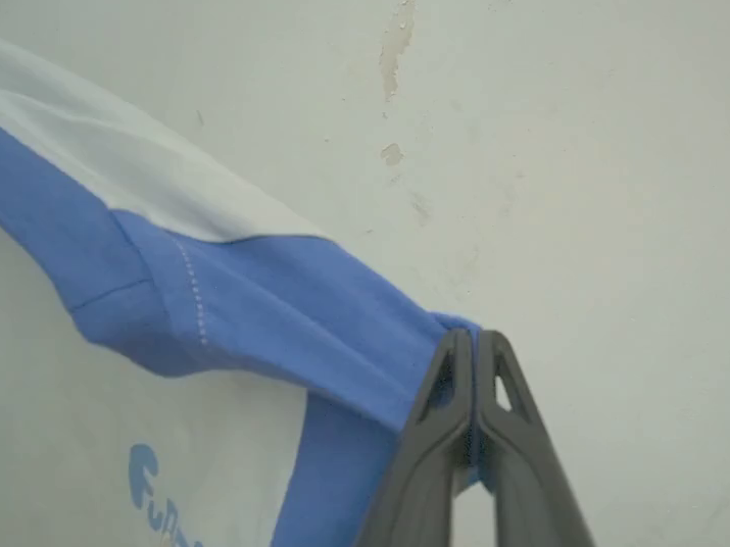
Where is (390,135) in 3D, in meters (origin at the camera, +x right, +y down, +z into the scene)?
(0.020, -0.108, 0.400)

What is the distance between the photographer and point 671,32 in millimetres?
322

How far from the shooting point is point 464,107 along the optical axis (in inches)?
15.02

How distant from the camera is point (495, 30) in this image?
14.83 inches

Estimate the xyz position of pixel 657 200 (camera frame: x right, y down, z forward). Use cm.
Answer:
(20.0, -5.1, 31.9)

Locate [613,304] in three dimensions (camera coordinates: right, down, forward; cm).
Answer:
(17.0, 2.2, 32.6)

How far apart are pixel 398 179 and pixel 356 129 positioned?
54 mm

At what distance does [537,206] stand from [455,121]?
9.2 centimetres

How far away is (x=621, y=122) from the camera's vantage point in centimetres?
33.4

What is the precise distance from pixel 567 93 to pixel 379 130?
0.15m

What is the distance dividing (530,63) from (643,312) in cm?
20.3

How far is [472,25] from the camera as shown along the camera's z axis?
0.38 m

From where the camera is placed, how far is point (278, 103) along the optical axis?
43.0 centimetres

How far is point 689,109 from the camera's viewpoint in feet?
1.03

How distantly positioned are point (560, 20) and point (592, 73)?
0.05m

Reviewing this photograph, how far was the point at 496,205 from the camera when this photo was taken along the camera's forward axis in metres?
0.36

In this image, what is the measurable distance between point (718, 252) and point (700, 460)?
149 mm

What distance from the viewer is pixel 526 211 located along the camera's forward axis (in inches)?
14.03
